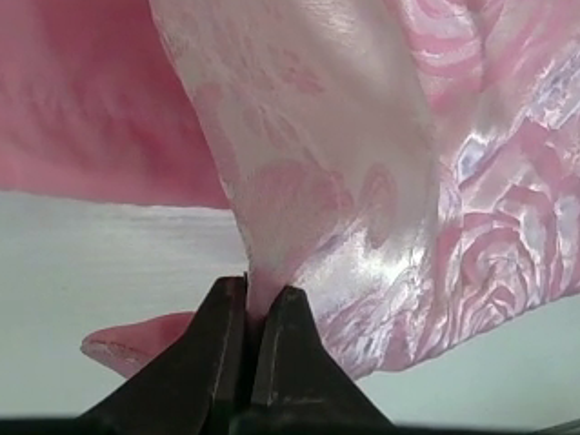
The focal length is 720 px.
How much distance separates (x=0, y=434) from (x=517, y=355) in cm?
46.4

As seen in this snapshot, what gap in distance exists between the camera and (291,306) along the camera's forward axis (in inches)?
4.99

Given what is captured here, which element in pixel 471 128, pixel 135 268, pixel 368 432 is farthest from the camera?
pixel 471 128

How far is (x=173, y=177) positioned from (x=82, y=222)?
36mm

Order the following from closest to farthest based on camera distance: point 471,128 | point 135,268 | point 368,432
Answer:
point 368,432
point 135,268
point 471,128

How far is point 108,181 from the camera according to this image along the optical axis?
0.245 meters

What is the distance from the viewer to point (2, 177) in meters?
0.226

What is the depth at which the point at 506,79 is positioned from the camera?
315 mm

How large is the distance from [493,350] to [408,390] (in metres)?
0.066

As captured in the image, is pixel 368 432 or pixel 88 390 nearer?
pixel 368 432

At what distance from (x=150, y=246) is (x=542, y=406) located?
36.3 centimetres

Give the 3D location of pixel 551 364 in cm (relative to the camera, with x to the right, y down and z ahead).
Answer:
(18.2, 10.2, 49.4)

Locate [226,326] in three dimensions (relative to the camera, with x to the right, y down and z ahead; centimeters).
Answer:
(-1.0, 1.8, 11.6)

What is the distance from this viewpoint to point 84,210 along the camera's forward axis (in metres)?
0.254

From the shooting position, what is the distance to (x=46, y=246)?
254 mm

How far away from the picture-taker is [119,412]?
82mm

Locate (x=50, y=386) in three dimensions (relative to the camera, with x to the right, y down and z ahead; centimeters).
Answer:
(-9.7, 6.8, 28.6)

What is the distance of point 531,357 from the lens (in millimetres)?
474

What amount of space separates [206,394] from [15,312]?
195 millimetres

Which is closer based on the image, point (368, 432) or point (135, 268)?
point (368, 432)

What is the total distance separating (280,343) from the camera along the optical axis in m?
0.107

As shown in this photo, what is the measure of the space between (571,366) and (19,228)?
410 mm
